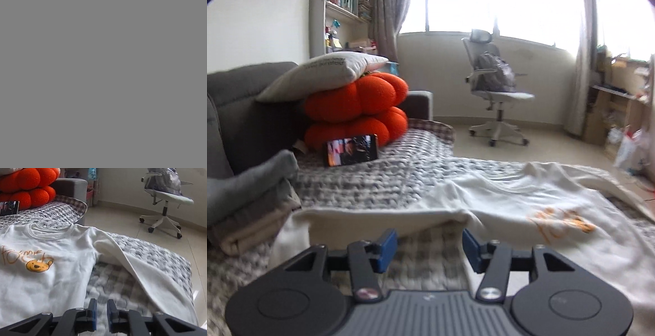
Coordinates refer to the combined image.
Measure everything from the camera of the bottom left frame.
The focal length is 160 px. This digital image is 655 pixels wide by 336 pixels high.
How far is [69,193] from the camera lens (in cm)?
91.5

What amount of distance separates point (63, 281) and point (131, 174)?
225.2 cm

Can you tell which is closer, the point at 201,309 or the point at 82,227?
the point at 82,227

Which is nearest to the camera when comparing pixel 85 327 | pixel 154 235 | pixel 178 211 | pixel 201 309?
pixel 85 327

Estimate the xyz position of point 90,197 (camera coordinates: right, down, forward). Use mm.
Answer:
(-192, -831, 2279)

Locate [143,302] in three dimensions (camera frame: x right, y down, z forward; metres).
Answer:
(0.067, 0.084, 0.247)

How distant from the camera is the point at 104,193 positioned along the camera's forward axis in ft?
7.74

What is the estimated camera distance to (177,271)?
0.36 metres

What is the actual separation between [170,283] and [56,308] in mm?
220

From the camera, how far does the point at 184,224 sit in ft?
6.90

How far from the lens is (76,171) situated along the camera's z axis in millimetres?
1956

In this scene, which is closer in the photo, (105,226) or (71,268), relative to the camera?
(71,268)

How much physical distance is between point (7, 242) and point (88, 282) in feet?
0.87

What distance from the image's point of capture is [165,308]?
24.0 cm

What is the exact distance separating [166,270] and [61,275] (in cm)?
23.5

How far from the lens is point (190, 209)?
2.00 m

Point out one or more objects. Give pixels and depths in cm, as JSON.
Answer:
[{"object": "office chair", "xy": [172, 198], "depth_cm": 142.6}, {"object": "grey-and-white knitted blanket", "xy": [151, 251], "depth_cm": 41.2}, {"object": "white long-sleeved sweatshirt", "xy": [15, 280], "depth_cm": 25.6}]

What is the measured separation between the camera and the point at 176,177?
1516 millimetres
